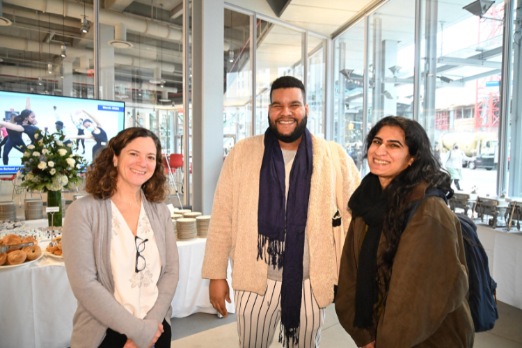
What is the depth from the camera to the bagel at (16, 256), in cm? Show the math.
Opposite edges: (7, 257), (26, 257)
True span across the view ~ 12.2 cm
Apparent span = 26 - 7 = 19 px
Focal length ~ 320 px
Depth = focal length * true span / apparent span = 320 * 12.2 / 19 = 205.5 cm
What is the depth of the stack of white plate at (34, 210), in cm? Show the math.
Opposite edges: (33, 197), (33, 219)
True span across the view ~ 21.0 cm
Apparent span = 219 - 197 = 22 px
Depth = focal length * true span / apparent span = 320 * 21.0 / 22 = 305.5 cm
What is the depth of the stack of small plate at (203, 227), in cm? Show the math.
Opposite edges: (203, 215), (203, 238)
True span across the view ~ 20.8 cm
Apparent span = 238 - 215 = 23 px
Depth = focal length * true span / apparent span = 320 * 20.8 / 23 = 289.4 cm
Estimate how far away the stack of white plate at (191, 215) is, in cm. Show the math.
Opposite edges: (183, 214), (201, 214)
True span across the view ~ 18.1 cm
Apparent span = 201 - 183 = 18 px
Depth = focal length * true span / apparent span = 320 * 18.1 / 18 = 321.8 cm
